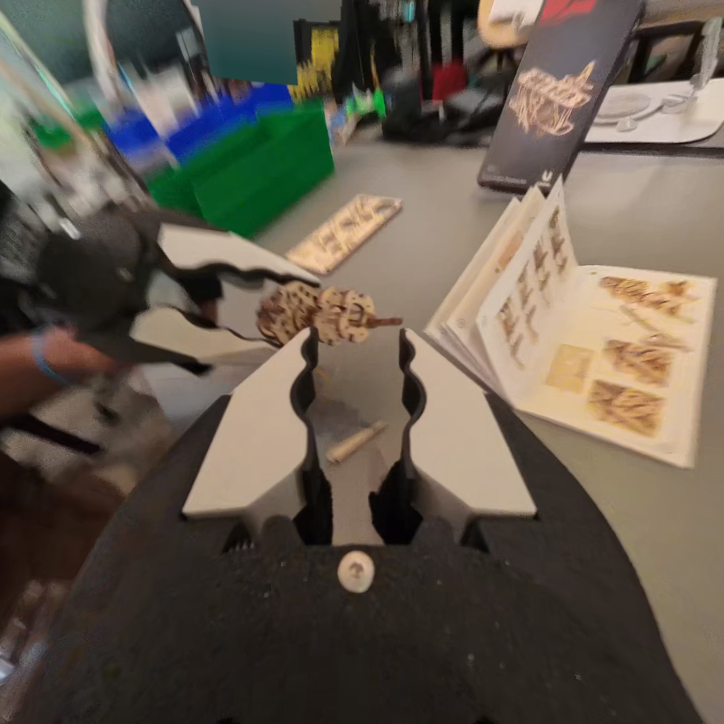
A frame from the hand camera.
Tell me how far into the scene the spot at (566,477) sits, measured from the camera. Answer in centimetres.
6.9 cm.

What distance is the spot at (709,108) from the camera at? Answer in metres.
0.349 m.

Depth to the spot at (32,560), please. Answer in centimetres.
25.0 cm.

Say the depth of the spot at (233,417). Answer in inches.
3.3 in.

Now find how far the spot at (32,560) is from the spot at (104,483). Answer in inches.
4.2 in.

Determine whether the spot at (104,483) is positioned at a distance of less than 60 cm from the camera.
Yes.

